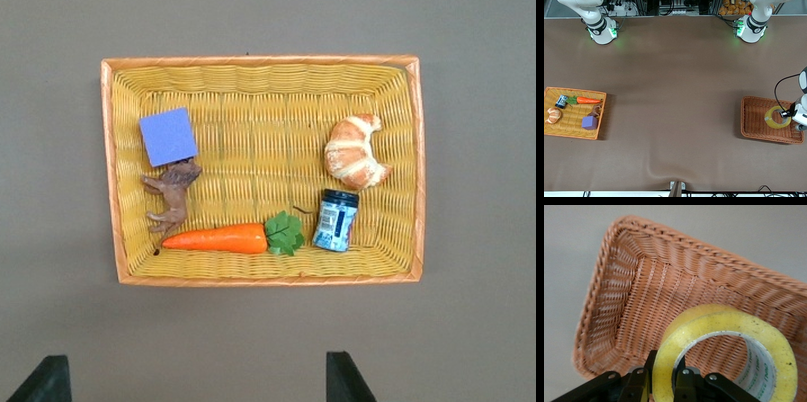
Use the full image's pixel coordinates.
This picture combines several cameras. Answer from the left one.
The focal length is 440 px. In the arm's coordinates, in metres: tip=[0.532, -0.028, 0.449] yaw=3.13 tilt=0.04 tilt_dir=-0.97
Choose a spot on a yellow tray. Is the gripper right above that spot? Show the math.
Yellow tray: at (262, 74)
Where the gripper would land: (225, 216)
Gap right in the picture ≈ 0.052 m
Gap up in the picture ≈ 0.185 m
Picture right, in the arm's axes = (cos(yaw), sin(yaw)) = (cos(3.13), sin(3.13)) = (-1.000, 0.012)
Picture up, in the arm's axes = (-sin(yaw), cos(yaw)) = (-0.012, -1.000)
Move = gap right × picture right + gap up × picture up = 0.052 × (-1.000, 0.012) + 0.185 × (-0.012, -1.000) = (-0.054, -0.184) m
Goal = tip + move = (0.532, -0.028) + (-0.054, -0.184) = (0.478, -0.212) m
Distance to move = √((-0.054)² + (-0.184)²) = 0.192 m
Lined up (within 0.02 m)? 0.192 ≥ 0.02, so no
